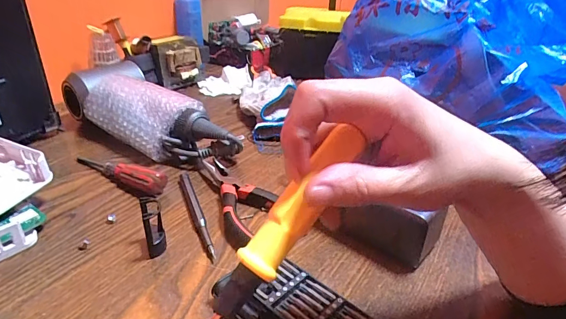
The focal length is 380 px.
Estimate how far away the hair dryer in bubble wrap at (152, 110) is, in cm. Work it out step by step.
Edge pixels: (75, 72), (233, 156)
Real span across the line of sight ~ 23.5 cm
Apparent span = sqrt((233 - 75)**2 + (156 - 72)**2) = 179 px
Depth = focal length * real span / apparent span = 380 * 23.5 / 179 = 49.9 cm
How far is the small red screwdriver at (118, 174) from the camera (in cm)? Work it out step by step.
Edge pixels: (77, 157), (165, 188)
Real span across the line of sight ~ 10.3 cm
Apparent span = sqrt((165 - 77)**2 + (188 - 157)**2) = 93 px
Depth = focal length * real span / apparent span = 380 * 10.3 / 93 = 42.1 cm
